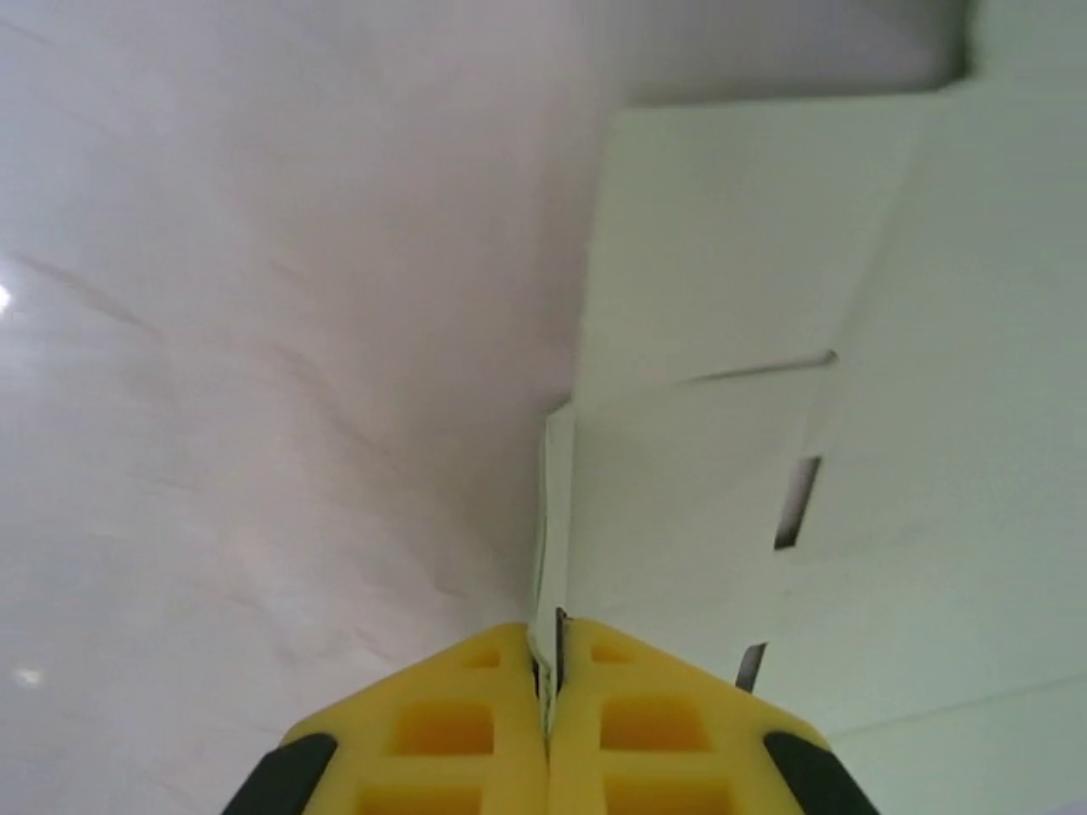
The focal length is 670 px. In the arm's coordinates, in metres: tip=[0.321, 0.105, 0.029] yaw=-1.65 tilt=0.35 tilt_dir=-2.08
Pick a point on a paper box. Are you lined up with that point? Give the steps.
Paper box: at (765, 425)
Going straight down, the gripper lands at: (510, 569)
Offset right in the picture ≈ 0.040 m
Offset up in the picture ≈ 0.021 m
Picture right, in the arm's axes = (cos(yaw), sin(yaw)) = (cos(-1.65), sin(-1.65)) = (-0.079, -0.997)
Picture up, in the arm's axes = (-sin(yaw), cos(yaw)) = (0.997, -0.079)
Move = offset right × picture right + offset up × picture up = 0.040 × (-0.079, -0.997) + 0.021 × (0.997, -0.079) = (0.018, -0.042) m
New position = tip + move = (0.321, 0.105) + (0.018, -0.042) = (0.339, 0.063) m
Distance to move = √(0.018² + (-0.042)²) = 0.046 m
Lined up (within 0.02 m)? 0.046 ≥ 0.02, so no
